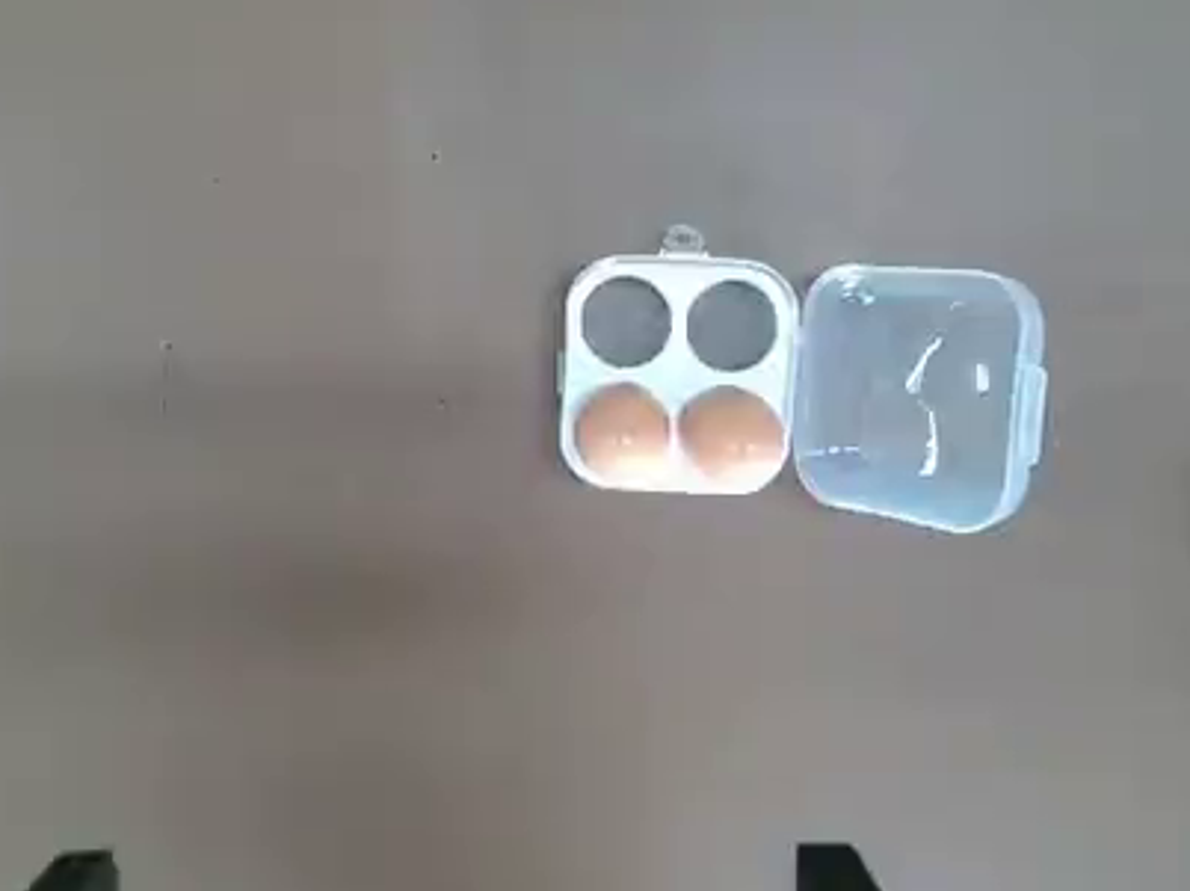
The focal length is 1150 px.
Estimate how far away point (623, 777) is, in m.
0.579
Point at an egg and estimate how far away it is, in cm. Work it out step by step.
Pixel: (732, 433)
Opposite edges: (702, 398), (766, 483)
Size in pixels = √((766 - 702)² + (483 - 398)²) = 106 px
Physical size ≈ 4.7 cm
Distance from the camera = focal length × physical size / size in pixels = 1150 × 4.7 / 106 = 51.0 cm
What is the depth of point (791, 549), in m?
0.555
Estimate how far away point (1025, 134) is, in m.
0.519
